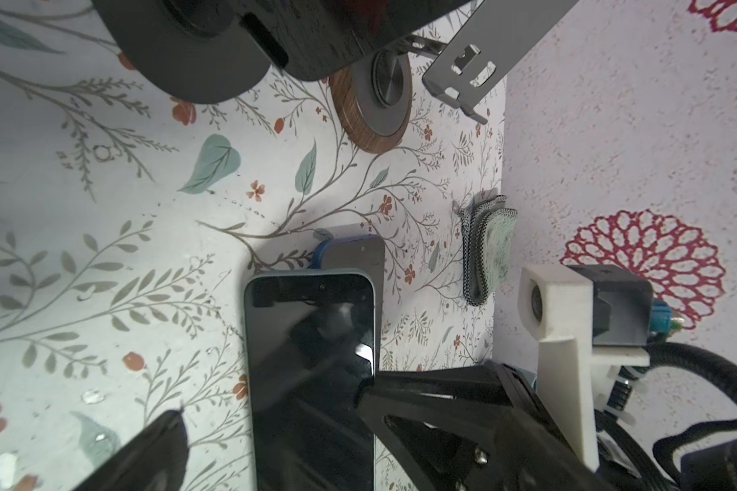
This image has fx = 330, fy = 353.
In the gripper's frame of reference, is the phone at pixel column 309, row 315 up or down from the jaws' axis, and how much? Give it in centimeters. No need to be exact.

3 centimeters down

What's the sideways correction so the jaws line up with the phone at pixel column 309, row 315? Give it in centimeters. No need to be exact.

2 centimeters left

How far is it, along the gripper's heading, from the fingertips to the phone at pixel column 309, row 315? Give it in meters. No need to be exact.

0.08 meters

